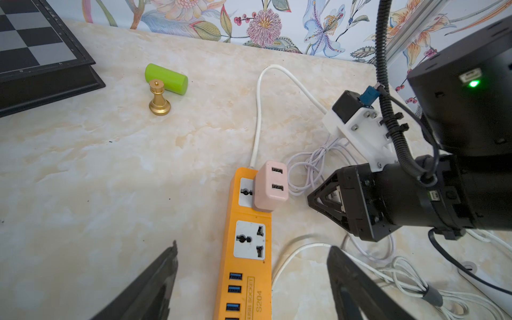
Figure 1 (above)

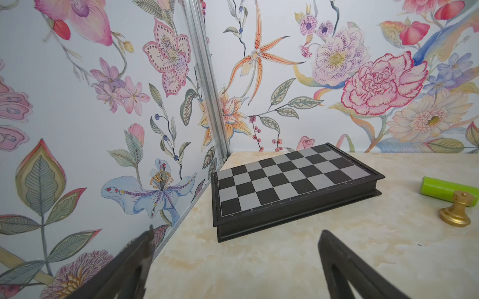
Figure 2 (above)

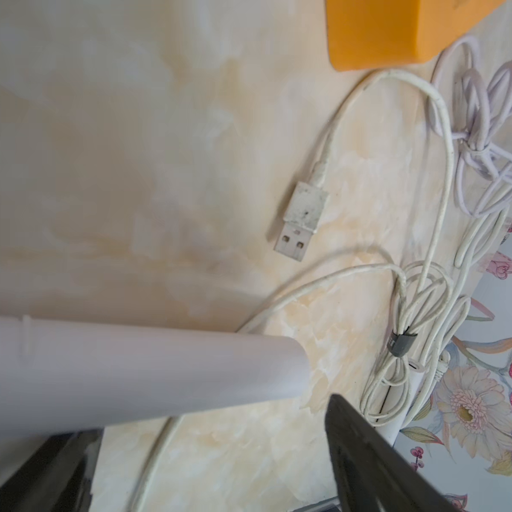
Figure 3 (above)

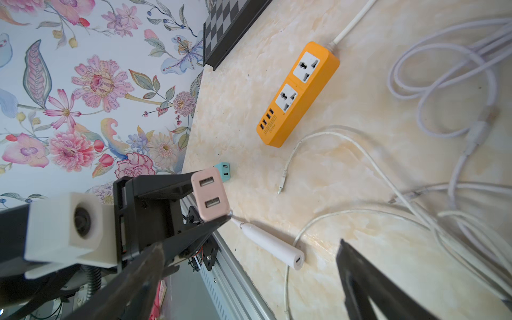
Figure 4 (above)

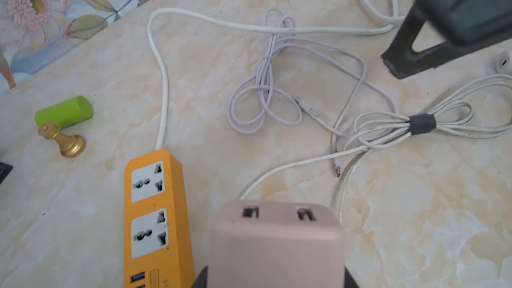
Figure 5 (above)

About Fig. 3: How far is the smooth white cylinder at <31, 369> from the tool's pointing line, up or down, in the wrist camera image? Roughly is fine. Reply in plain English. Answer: Around 0.04 meters up, I think.
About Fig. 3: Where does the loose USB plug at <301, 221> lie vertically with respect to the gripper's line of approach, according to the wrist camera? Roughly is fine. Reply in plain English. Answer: Around 0.05 meters up, I think.
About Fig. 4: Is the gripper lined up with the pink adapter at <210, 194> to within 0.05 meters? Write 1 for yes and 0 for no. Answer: 1
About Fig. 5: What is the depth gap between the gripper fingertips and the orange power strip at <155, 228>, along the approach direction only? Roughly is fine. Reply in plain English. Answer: Something like 0.11 meters.
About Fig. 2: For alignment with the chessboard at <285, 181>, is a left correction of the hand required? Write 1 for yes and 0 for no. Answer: 0
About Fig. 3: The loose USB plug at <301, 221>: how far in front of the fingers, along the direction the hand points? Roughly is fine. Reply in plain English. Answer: 0.04 meters.
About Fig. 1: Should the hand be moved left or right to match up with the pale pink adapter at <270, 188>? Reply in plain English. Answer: From what I can see, right.
